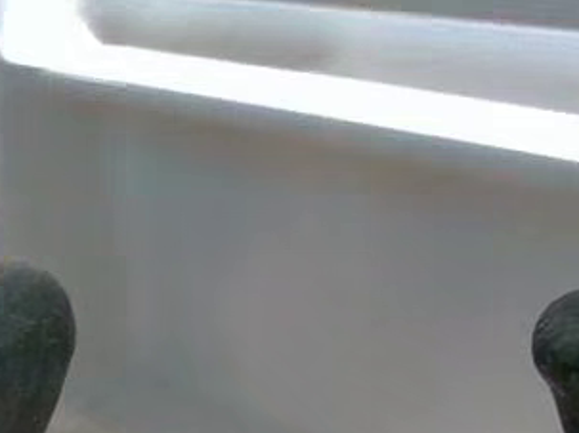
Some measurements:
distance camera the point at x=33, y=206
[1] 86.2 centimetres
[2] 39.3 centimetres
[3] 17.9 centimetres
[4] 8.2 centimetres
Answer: [2]
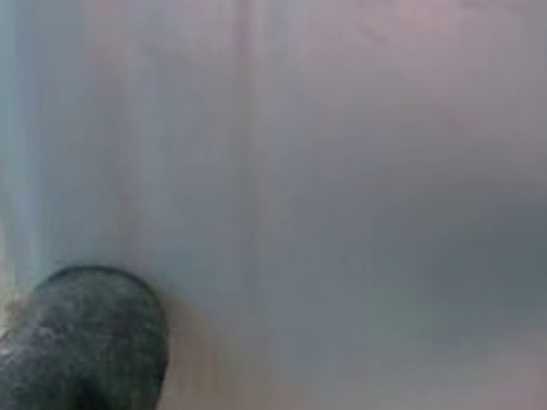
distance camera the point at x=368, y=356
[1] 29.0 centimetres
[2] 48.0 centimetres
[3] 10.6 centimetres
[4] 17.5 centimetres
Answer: [3]
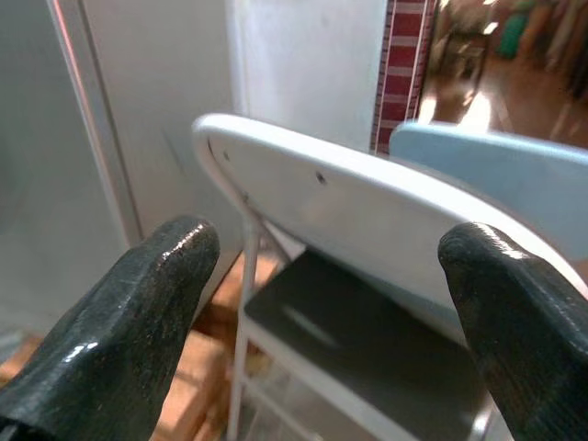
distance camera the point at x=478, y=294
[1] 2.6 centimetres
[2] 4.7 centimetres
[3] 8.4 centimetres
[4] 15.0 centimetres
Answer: [3]
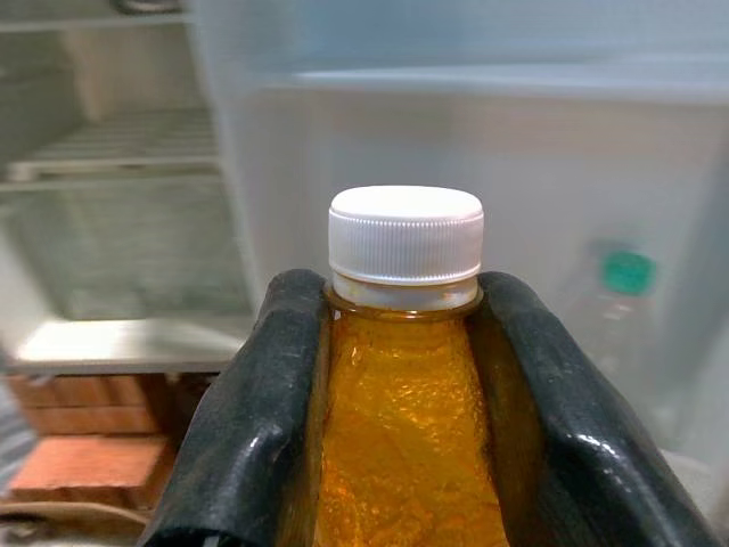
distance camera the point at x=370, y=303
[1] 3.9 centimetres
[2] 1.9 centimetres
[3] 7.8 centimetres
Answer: [3]
